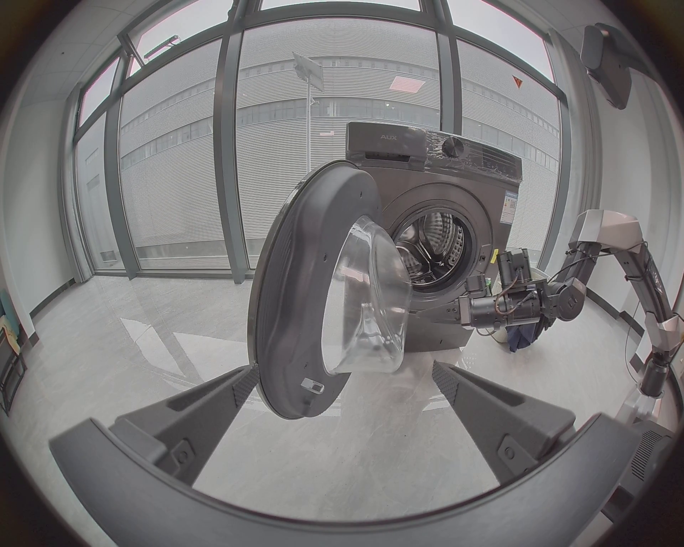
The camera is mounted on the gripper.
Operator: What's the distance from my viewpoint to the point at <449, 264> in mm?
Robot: It's about 679 mm away.
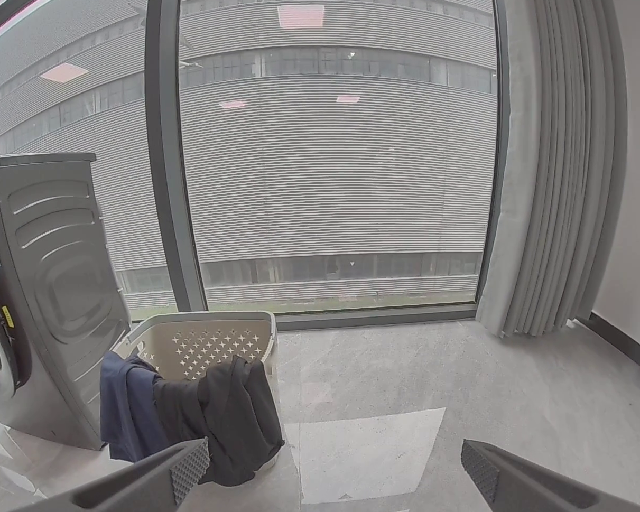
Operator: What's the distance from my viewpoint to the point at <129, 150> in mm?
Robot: It's about 1055 mm away.
